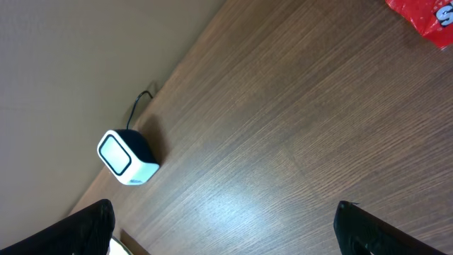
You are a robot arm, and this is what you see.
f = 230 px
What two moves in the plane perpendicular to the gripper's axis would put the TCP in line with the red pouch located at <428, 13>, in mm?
229 mm right and 80 mm up
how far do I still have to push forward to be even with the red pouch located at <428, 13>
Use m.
approx. 0.217 m
